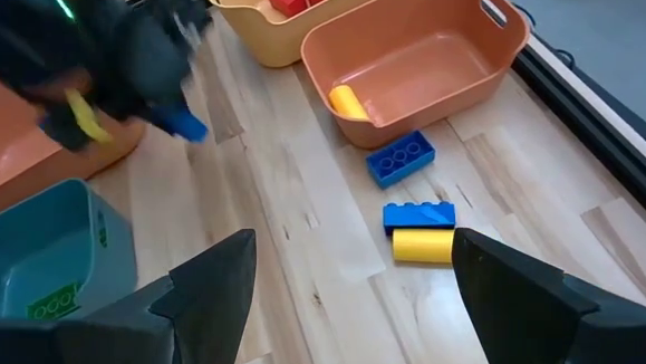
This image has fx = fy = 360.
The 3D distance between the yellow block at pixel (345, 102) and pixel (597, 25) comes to 157 cm.
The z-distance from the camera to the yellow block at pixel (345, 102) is 41 cm.
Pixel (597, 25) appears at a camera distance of 144 cm.
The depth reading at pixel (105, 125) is 44 cm.
